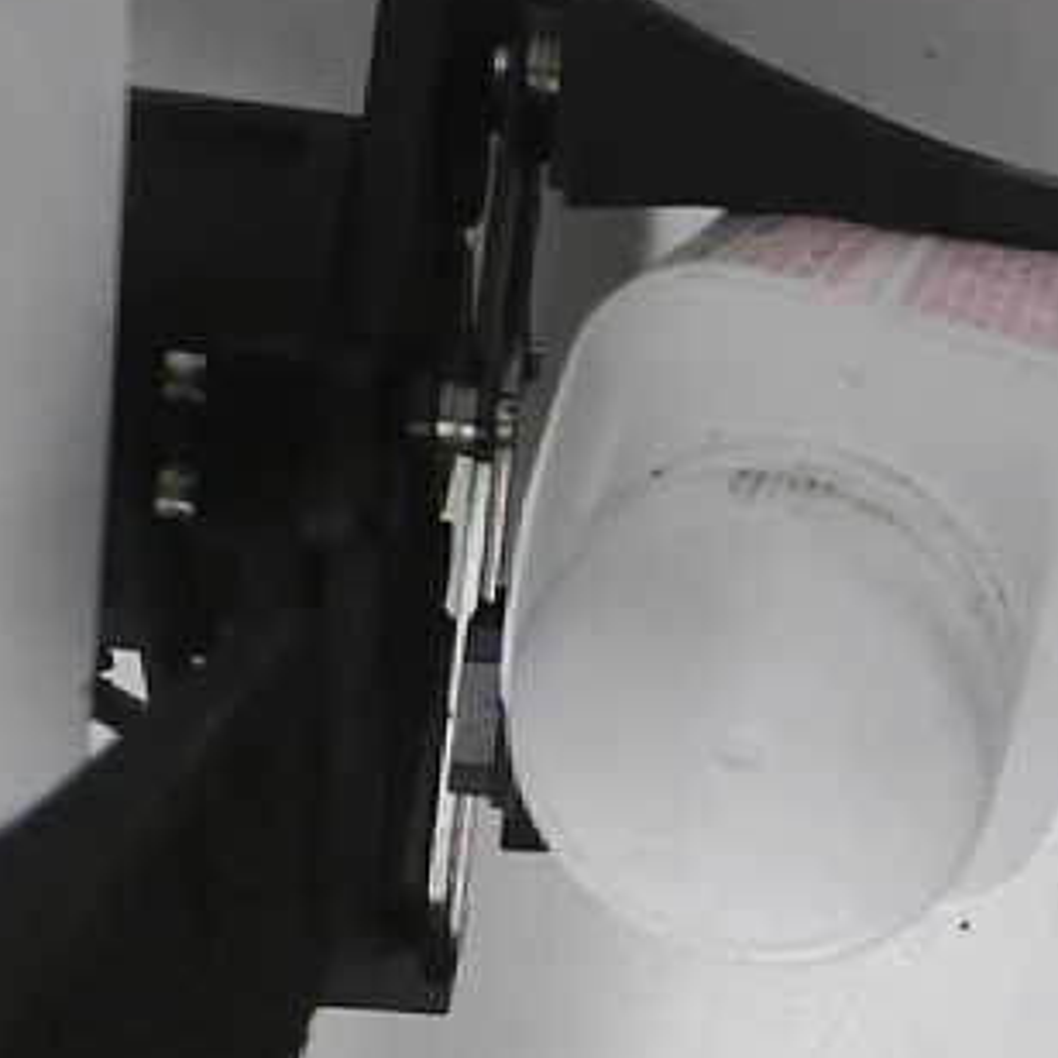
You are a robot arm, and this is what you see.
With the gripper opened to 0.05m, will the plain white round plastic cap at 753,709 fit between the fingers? Yes
